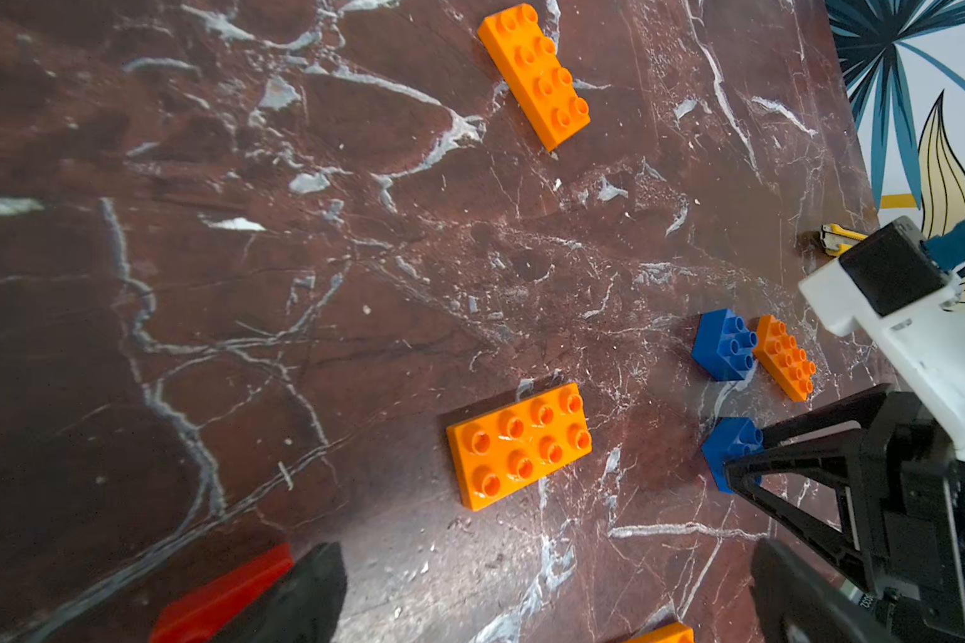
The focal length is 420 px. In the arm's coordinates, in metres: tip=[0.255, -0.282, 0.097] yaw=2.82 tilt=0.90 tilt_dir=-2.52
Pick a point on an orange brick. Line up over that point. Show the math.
Orange brick: pixel (516, 43)
Going straight down, the gripper lands at: (415, 503)
Gap right in the picture ≈ 0.032 m
Gap up in the picture ≈ 0.200 m
Picture right, in the arm's axes = (cos(yaw), sin(yaw)) = (cos(2.82), sin(2.82)) = (-0.949, 0.316)
Picture up, in the arm's axes = (-sin(yaw), cos(yaw)) = (-0.316, -0.949)
Move = gap right × picture right + gap up × picture up = 0.032 × (-0.949, 0.316) + 0.200 × (-0.316, -0.949) = (-0.094, -0.180) m
New position = tip + move = (0.255, -0.282) + (-0.094, -0.180) = (0.161, -0.462) m
Length of the move = √((-0.094)² + (-0.180)²) = 0.203 m
Already lined up (within 0.02 m)? 0.203 ≥ 0.02, so no
